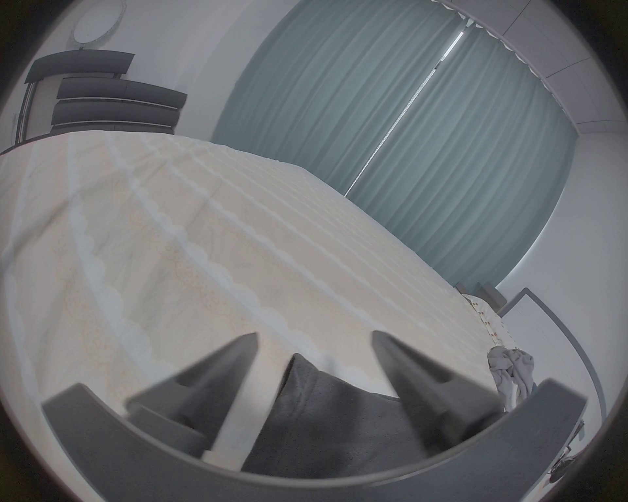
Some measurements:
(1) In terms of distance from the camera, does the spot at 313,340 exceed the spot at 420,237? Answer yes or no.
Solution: No.
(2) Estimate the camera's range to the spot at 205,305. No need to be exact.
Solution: 10 centimeters.
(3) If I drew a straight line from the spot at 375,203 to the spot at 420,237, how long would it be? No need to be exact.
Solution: 48 centimeters.
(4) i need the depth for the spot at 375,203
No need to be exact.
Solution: 135 centimeters.
